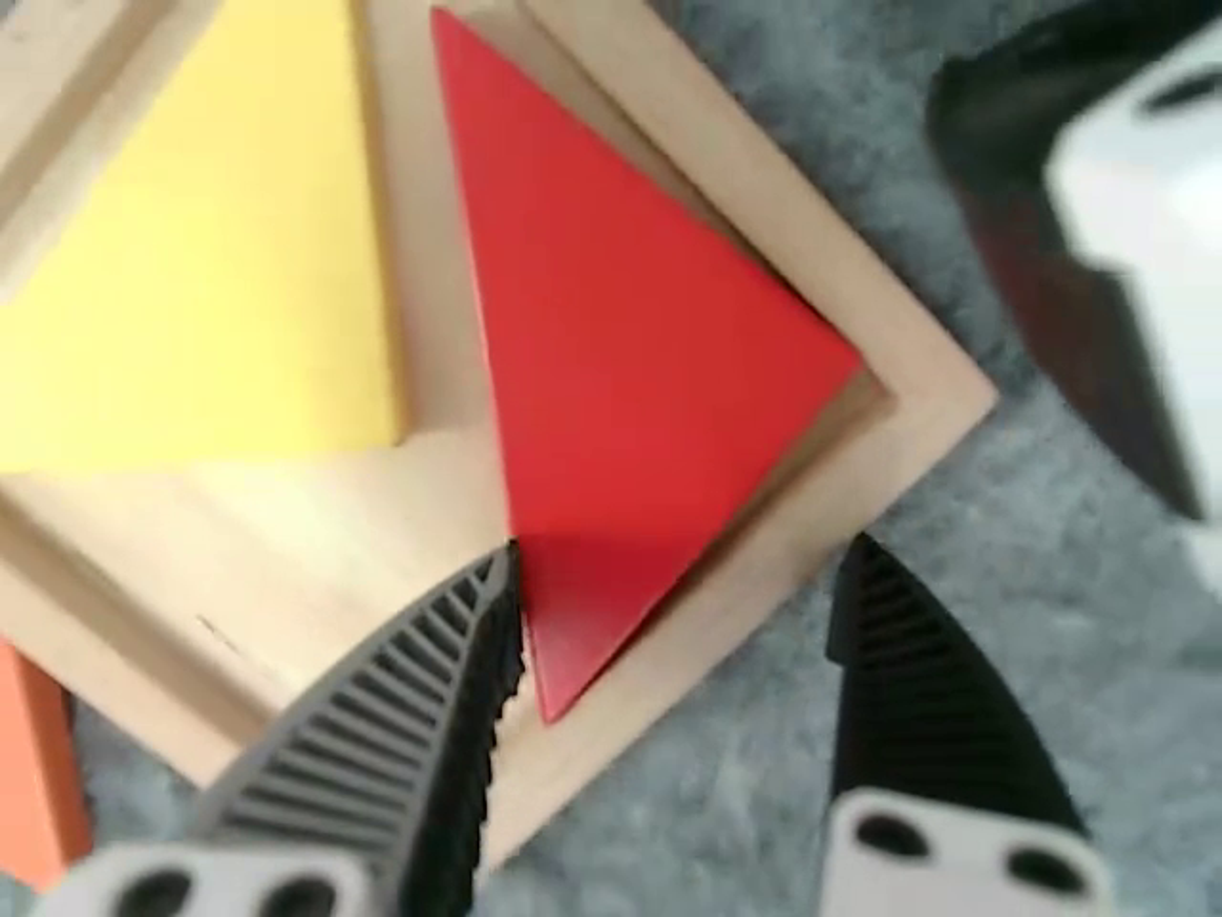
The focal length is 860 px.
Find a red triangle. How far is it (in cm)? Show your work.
Pixel: (631, 423)
Edges: (490, 368), (820, 317)
Span in the image = √((820 − 490)² + (368 − 317)²) = 334 px
Real span ≈ 4.4 cm
Depth = focal length × real span / span in the image = 860 × 4.4 / 334 = 11.3 cm
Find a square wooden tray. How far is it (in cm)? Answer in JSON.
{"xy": [898, 409], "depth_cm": 11.7}
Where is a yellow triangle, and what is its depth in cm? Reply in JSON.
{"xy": [212, 287], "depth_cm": 11.2}
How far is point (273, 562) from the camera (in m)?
0.129
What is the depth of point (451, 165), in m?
0.114
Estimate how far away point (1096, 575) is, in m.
0.130
